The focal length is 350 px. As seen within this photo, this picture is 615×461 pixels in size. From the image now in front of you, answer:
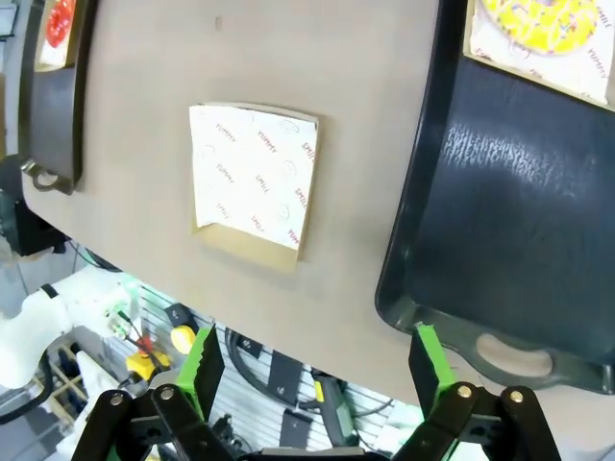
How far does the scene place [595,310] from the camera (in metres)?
0.234

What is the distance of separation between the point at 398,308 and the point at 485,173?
140 mm

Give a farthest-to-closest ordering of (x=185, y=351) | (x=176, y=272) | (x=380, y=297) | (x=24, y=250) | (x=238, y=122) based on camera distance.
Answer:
1. (x=24, y=250)
2. (x=185, y=351)
3. (x=176, y=272)
4. (x=238, y=122)
5. (x=380, y=297)

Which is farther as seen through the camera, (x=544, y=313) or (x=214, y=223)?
(x=214, y=223)

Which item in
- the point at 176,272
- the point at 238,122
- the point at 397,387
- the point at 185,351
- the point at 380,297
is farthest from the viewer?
the point at 185,351

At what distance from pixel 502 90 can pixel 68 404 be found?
334.8 cm

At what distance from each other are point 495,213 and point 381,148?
4.35 inches

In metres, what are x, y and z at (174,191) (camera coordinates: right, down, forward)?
(-0.163, -0.057, 0.397)

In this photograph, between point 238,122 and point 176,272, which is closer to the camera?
point 238,122

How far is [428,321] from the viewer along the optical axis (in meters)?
0.297

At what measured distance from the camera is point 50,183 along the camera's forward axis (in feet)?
1.691

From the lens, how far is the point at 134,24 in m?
0.355

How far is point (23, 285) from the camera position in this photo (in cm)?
307.2

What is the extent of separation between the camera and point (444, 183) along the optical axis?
26.5cm

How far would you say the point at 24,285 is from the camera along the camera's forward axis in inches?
120.95

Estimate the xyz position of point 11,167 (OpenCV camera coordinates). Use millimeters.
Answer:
(-1344, -321, 1131)

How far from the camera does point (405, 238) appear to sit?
28.4cm

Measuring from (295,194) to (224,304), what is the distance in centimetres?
17.6

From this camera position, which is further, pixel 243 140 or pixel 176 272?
pixel 176 272

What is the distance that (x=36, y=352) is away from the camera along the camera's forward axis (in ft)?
1.746

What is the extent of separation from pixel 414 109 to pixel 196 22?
255 millimetres

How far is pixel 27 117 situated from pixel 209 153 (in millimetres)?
548

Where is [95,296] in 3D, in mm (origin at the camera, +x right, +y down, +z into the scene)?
(-474, 128, 666)
